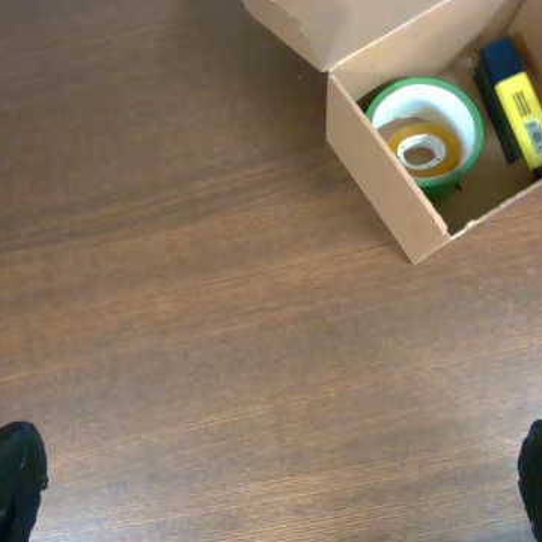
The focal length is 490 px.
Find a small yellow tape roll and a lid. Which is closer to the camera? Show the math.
Small yellow tape roll: at (428, 136), depth ≈ 40.4 cm
Lid: at (327, 29), depth ≈ 33.5 cm
Comparison: 33.5 < 40.4
Closer to the camera: lid
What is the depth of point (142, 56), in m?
0.457
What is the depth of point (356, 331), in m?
0.397
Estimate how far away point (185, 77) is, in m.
0.450
